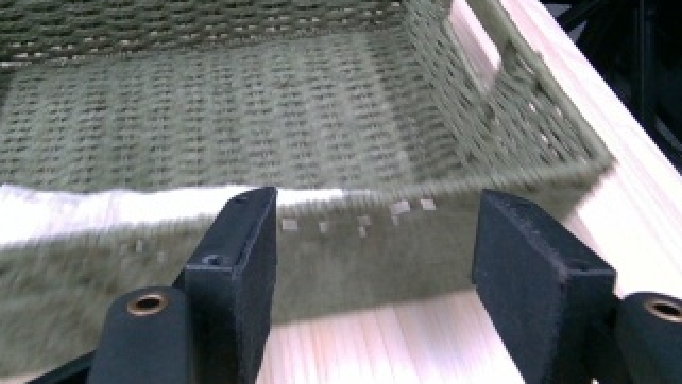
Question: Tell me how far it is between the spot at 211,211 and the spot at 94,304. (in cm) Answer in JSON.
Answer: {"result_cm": 11.9}

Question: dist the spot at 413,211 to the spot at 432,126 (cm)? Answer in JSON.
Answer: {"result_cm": 18.8}

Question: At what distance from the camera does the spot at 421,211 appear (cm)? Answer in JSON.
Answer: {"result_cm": 18.2}

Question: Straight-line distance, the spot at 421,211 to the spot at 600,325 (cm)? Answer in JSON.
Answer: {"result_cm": 11.1}

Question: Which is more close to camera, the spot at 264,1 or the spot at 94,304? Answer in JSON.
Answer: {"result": "spot at 94,304"}

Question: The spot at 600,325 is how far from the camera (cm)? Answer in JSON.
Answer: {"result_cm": 7.2}

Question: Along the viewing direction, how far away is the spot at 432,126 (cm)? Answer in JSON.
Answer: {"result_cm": 35.4}

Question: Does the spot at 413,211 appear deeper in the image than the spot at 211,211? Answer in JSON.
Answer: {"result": false}

